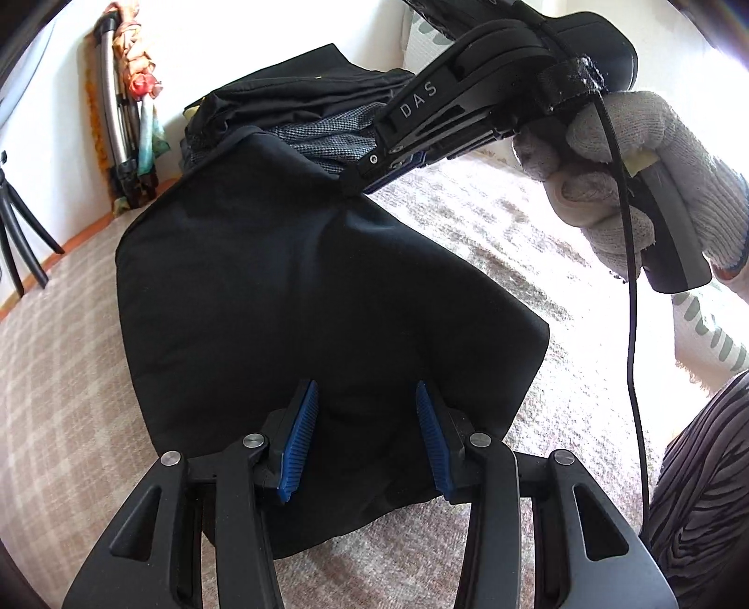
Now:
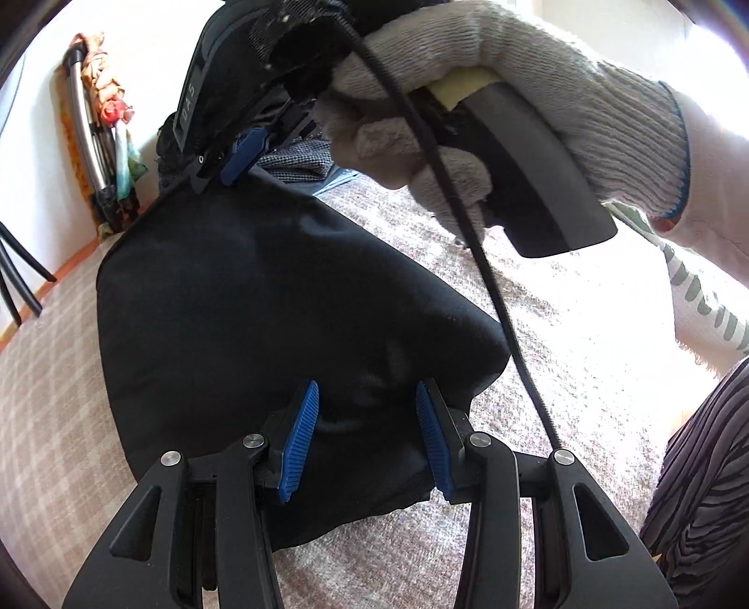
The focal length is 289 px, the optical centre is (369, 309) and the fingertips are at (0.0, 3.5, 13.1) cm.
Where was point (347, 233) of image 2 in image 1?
[389, 229]
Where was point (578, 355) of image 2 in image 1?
[591, 359]
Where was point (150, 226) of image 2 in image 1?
[179, 202]
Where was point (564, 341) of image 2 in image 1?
[578, 344]
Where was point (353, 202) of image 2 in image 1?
[382, 199]
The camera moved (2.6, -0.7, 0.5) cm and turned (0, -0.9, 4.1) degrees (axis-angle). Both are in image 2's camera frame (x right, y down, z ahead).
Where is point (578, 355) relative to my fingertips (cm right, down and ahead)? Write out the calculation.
Same point in image 1: (591, 359)
Lens distortion: too large to triangulate
Depth by eye ≈ 15.7 cm
Right of the camera ≈ 14.3 cm
Down from the camera ≈ 3.2 cm
From the fingertips = (right, down, depth) - fingertips = (14.3, 3.2, 15.7) - (0.0, 3.5, 13.1) = (14.3, -0.3, 2.6) cm
Between the fingers? no
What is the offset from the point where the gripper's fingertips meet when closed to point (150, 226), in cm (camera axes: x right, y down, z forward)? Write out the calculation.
Same point in image 1: (179, 202)
Lens distortion: too large to triangulate
Depth by eye ≈ 16.9 cm
Right of the camera ≈ -16.9 cm
Down from the camera ≈ -6.5 cm
From the fingertips = (right, down, depth) - fingertips = (-16.9, -6.5, 16.9) - (0.0, 3.5, 13.1) = (-16.9, -10.0, 3.8) cm
Between the fingers? no
